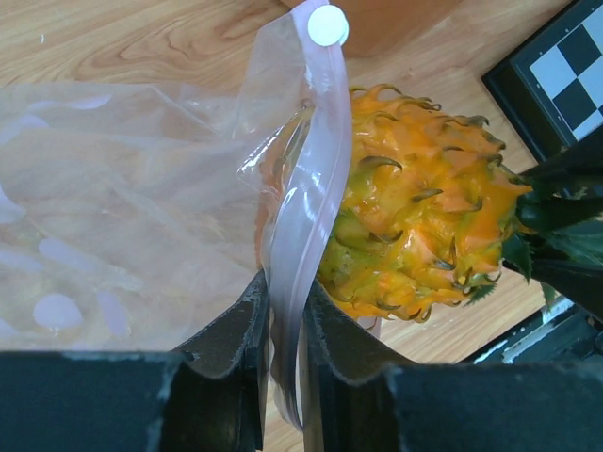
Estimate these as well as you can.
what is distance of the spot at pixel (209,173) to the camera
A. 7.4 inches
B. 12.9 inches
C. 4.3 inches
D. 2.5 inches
B
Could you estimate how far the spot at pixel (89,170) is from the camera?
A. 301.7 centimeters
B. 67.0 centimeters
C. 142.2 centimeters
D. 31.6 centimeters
D
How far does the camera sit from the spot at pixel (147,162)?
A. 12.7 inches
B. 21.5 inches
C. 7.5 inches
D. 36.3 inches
A
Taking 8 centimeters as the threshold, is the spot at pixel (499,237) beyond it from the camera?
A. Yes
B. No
A
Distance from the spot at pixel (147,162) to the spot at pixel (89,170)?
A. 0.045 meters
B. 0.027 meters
A
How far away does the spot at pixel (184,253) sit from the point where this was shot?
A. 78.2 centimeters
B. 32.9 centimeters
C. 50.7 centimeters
B
